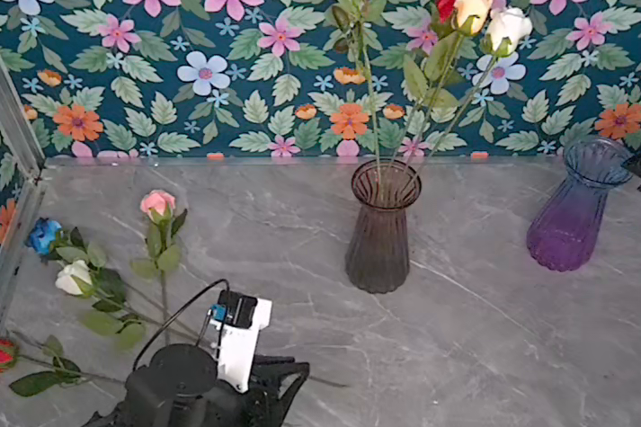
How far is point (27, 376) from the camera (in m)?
0.951
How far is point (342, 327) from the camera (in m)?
1.006
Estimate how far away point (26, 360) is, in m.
0.965
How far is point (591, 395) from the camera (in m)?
0.939
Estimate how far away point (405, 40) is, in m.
1.066
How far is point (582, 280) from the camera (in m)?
1.060
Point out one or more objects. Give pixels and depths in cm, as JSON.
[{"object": "small pink rose stem", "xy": [162, 259], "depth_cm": 106.6}, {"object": "blue rose stem", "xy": [46, 237], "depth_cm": 105.9}]
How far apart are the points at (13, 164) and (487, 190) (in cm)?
87.3
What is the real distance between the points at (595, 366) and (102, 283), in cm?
75.3
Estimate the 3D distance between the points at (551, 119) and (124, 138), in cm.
78.2
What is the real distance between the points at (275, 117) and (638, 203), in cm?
66.6
